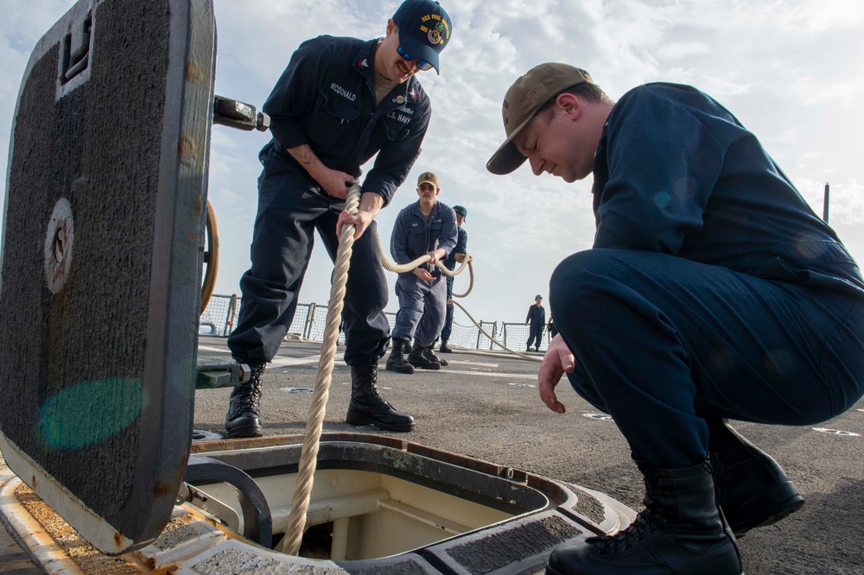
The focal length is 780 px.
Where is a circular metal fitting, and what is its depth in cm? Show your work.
Position in the image: (59, 245)
Endpoints: (54, 293), (64, 198)
Size in pixels = √((64 − 54)² + (293 − 198)²) = 96 px
Physical size ≈ 17.6 cm
Distance from the camera = focal length × physical size / size in pixels = 780 × 17.6 / 96 = 143.0 cm
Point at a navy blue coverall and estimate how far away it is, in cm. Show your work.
Position in the image: (301, 202)
Endpoints: (272, 357), (358, 41)
Size in pixels = √((358 − 272)² + (357 − 41)²) = 327 px
Physical size ≈ 122.7 cm
Distance from the camera = focal length × physical size / size in pixels = 780 × 122.7 / 327 = 292.7 cm
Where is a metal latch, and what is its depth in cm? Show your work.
Position in the image: (77, 49)
Endpoints: (65, 83), (88, 12)
Size in pixels = √((88 − 65)² + (83 − 12)²) = 75 px
Physical size ≈ 13.9 cm
Distance from the camera = focal length × physical size / size in pixels = 780 × 13.9 / 75 = 144.6 cm
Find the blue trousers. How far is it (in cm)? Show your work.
Position in the image: (290, 267)
Endpoints: (271, 175), (347, 363)
Size in pixels = √((347 − 271)² + (363 − 175)²) = 203 px
Physical size ≈ 74.4 cm
Distance from the camera = focal length × physical size / size in pixels = 780 × 74.4 / 203 = 285.9 cm
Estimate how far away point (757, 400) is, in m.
1.56
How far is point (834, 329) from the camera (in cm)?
150.1
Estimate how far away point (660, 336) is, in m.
1.49
